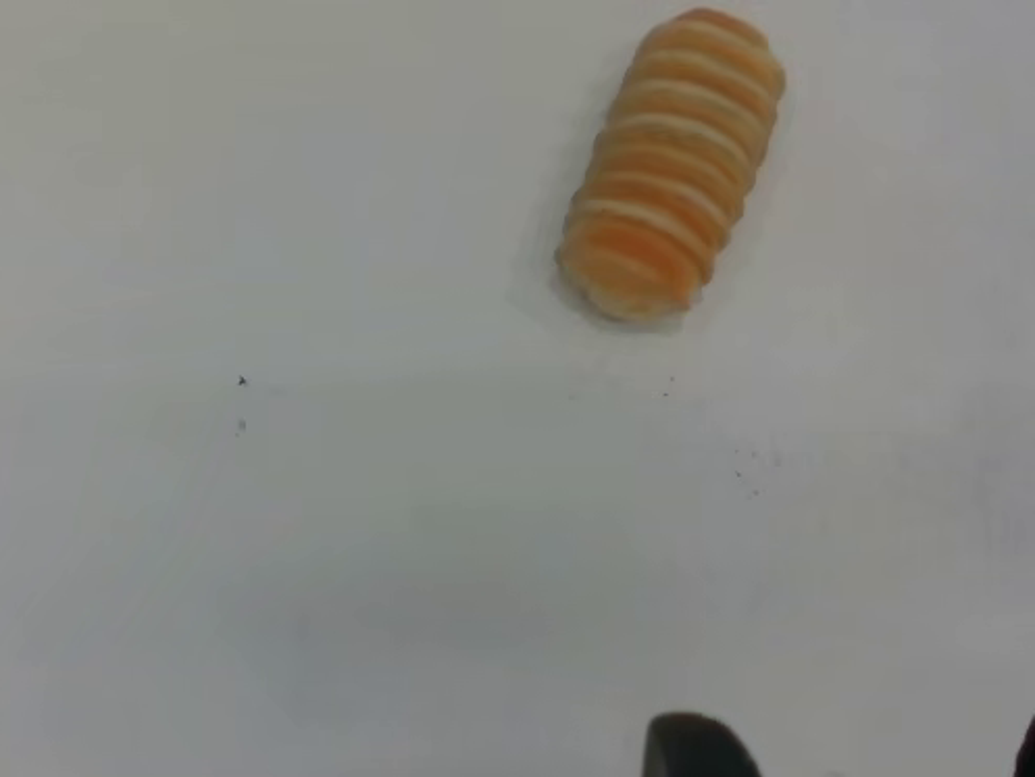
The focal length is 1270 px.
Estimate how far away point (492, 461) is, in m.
0.483
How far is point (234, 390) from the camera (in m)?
0.507
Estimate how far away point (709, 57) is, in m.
0.513
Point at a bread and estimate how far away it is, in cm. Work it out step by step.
Pixel: (682, 146)
Endpoints: (598, 137), (745, 195)
Size in pixels = √((745 − 598)² + (195 − 137)²) = 158 px
Real size ≈ 6.3 cm
Depth = focal length × real size / size in pixels = 1270 × 6.3 / 158 = 50.6 cm
